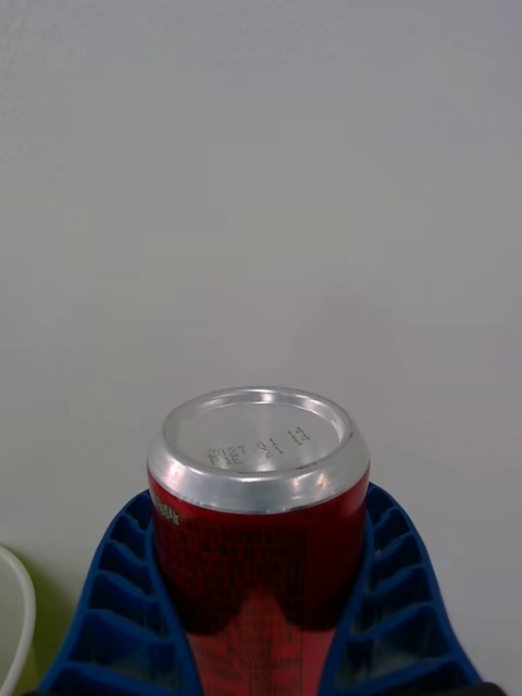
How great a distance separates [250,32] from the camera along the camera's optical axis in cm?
17.3

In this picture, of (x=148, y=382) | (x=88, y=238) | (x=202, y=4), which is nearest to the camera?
(x=202, y=4)

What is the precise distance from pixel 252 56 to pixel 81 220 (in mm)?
105

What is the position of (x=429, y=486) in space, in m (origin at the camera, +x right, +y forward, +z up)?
(0.089, 0.219, -0.070)

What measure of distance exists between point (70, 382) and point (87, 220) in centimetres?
8.8

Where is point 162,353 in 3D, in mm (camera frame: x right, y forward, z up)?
(-48, 218, -1)

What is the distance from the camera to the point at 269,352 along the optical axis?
211 millimetres

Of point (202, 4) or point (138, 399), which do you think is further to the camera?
point (138, 399)

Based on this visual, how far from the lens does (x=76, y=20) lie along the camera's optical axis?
0.591ft

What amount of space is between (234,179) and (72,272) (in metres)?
0.09

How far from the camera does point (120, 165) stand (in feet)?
0.63

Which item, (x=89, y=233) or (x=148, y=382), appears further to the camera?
(x=148, y=382)

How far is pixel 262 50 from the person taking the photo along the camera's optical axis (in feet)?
0.57

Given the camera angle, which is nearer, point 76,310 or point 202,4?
point 202,4

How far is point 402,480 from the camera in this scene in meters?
0.22

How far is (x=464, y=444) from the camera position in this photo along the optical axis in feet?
0.69

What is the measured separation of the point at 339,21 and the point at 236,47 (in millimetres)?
42

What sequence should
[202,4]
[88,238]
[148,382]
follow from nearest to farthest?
[202,4] < [88,238] < [148,382]

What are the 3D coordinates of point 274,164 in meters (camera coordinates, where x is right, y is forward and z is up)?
(0.008, 0.183, 0.080)

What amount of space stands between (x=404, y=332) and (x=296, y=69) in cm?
12.2

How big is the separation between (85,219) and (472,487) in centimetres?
23.3

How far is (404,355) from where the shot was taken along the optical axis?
20.2 centimetres

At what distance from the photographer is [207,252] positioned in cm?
19.9
